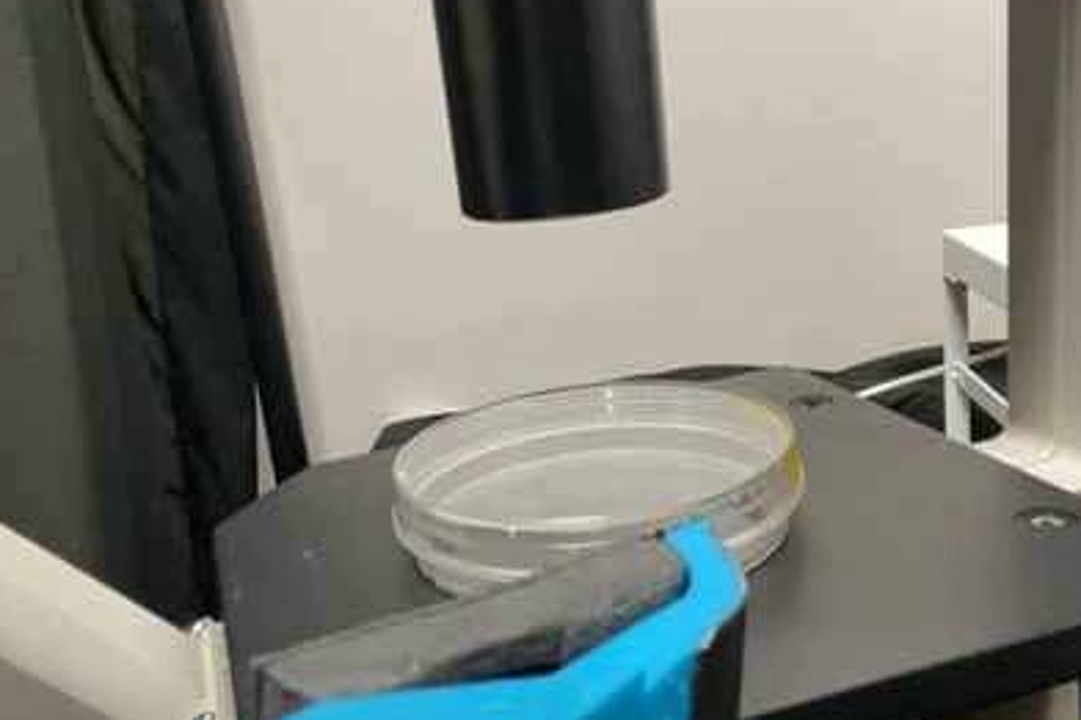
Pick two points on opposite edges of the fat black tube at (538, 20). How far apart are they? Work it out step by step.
Physical size: about 4.2 cm
Opposite edges: (436, 29), (653, 10)
Size in pixels = sqrt((653 - 436)^2 + (29 - 10)^2) = 218 px
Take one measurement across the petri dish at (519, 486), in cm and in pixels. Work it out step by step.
Physical size: about 8.5 cm
Opposite edges: (396, 502), (800, 466)
Size in pixels = sqrt((800 - 396)^2 + (502 - 466)^2) = 406 px
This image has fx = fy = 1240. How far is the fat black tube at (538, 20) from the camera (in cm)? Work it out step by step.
Distance from the camera = focal length * physical size / size in pixels = 1240 * 4.2 / 218 = 23.9 cm
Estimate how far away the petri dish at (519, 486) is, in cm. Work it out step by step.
Distance from the camera = focal length * physical size / size in pixels = 1240 * 8.5 / 406 = 26.0 cm
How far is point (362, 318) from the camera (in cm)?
95.3
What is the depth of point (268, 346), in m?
0.92
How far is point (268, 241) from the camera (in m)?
0.93
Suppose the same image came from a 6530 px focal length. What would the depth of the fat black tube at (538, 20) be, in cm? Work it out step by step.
Distance from the camera = focal length * physical size / size in pixels = 6530 * 4.2 / 218 = 125.8 cm
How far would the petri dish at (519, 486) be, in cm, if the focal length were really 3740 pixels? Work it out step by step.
Distance from the camera = focal length * physical size / size in pixels = 3740 * 8.5 / 406 = 78.3 cm
